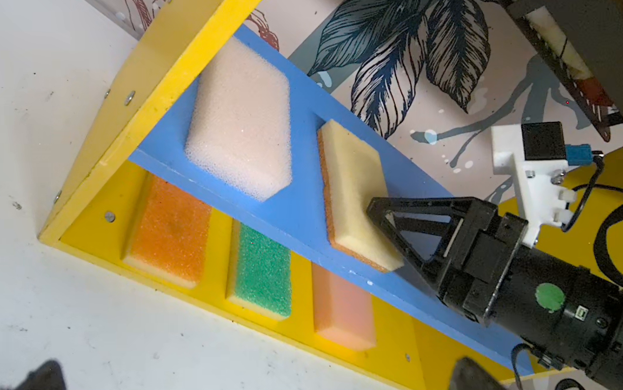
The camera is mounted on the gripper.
Which is the more faraway one, the surface at (330, 354) or the surface at (89, 299)? Use a full sentence. Measured from the camera, the farther of the surface at (330, 354) and the surface at (89, 299) is the surface at (330, 354).
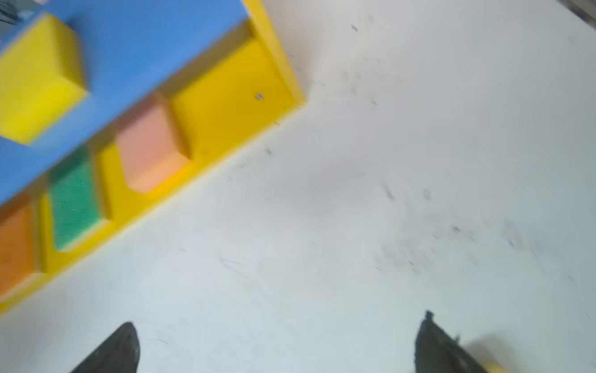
Which is the more faraway one, the surface at (43, 270) or the surface at (496, 255)? Use a full sentence. Measured from the camera, the farther of the surface at (43, 270) and the surface at (496, 255) is the surface at (43, 270).
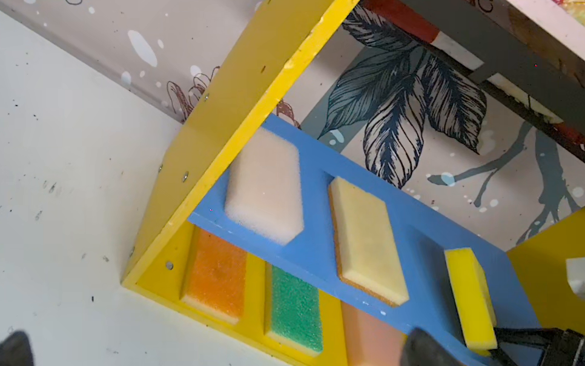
Which is the more faraway one, the surface at (282, 85) or the surface at (132, 139)? Use a full sentence. Measured from the camera, the farther of the surface at (282, 85) and the surface at (132, 139) is the surface at (132, 139).
